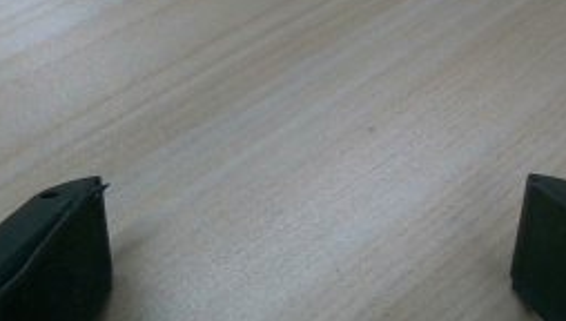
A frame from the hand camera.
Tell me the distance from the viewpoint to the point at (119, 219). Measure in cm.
Maybe 10.8cm.
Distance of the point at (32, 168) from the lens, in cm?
Its depth is about 11.3cm.
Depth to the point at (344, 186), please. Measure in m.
Estimated at 0.112m.
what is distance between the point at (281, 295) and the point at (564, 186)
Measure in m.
Roughly 0.056m.
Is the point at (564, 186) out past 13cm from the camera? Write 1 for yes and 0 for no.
0
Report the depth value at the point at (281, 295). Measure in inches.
Approximately 3.9in.
